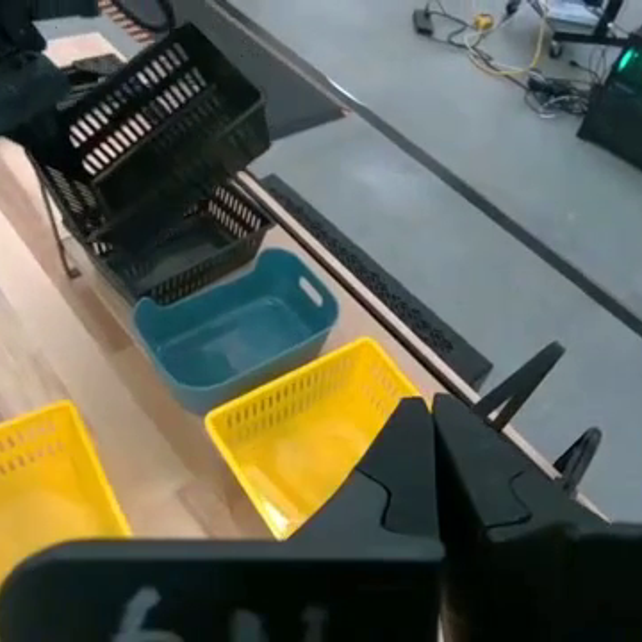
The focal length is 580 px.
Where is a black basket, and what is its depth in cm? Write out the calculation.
Position in the image: (166, 127)
Edges: (61, 208), (240, 75)
Span in the image = sqrt((240 - 61)^2 + (208 - 75)^2) = 223 px
Physical span: about 16.9 cm
Distance = focal length * physical span / span in the image = 580 * 16.9 / 223 = 44.0 cm
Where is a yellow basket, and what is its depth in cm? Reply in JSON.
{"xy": [8, 489], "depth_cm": 44.9}
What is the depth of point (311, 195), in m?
2.095
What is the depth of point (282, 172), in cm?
214.4
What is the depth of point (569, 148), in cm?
268.6
